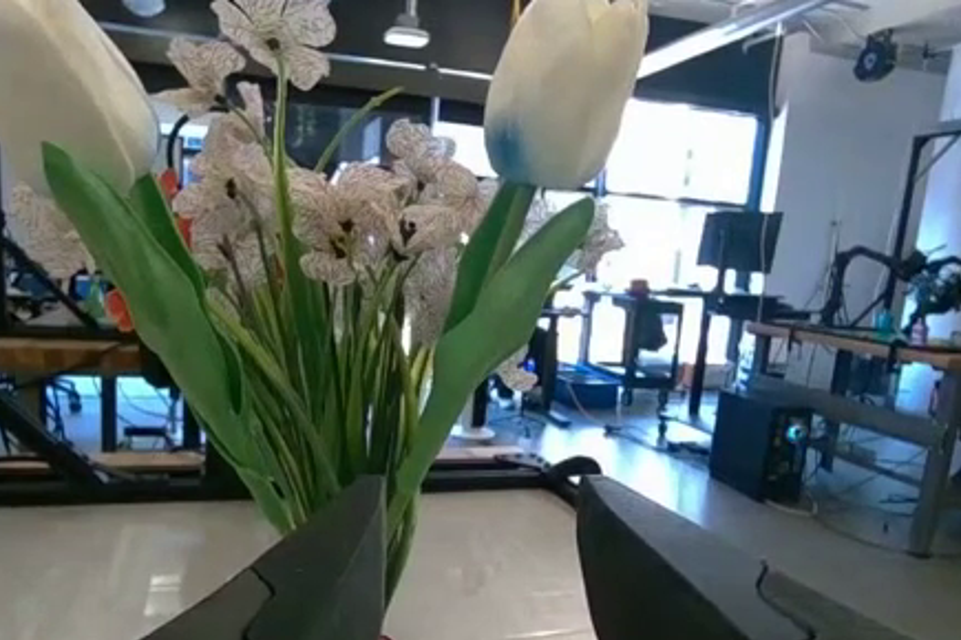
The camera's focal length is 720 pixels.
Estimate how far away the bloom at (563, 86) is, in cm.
17.7
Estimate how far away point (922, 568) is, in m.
2.73
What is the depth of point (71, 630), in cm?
49.6
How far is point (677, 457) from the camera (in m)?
4.00
